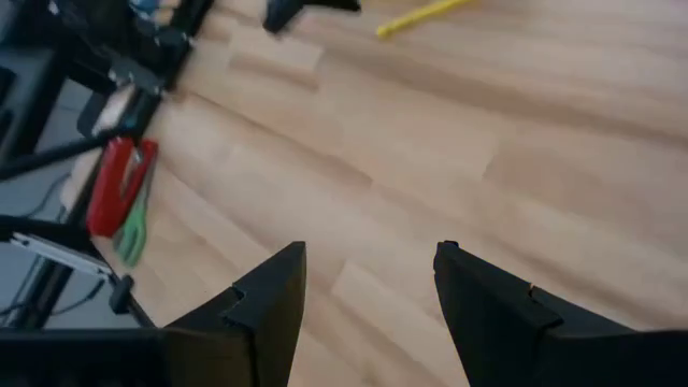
Can you tell if pixel [442, 320] is more than 20 centimetres away from the camera? Format: JSON
Answer:
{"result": true}
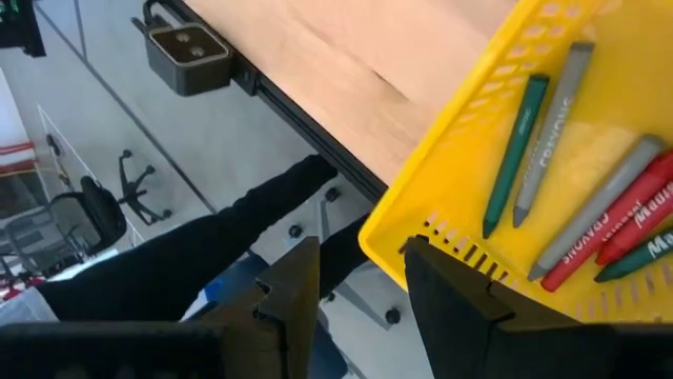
Can you tell if pixel [228, 111] is more than 83 centimetres away from the camera? Format: JSON
Answer:
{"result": true}
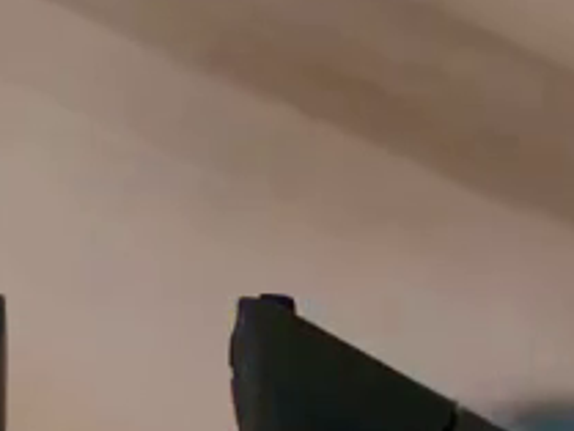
Can you tell if pixel [295, 240] is more than 39 centimetres away from the camera? Format: JSON
Answer:
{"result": false}
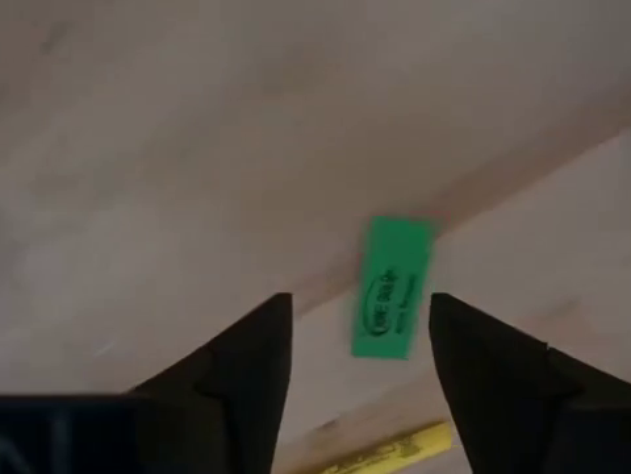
Can you tell if pixel [342, 148] is more than 26 centimetres away from the camera? Format: JSON
Answer:
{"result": false}
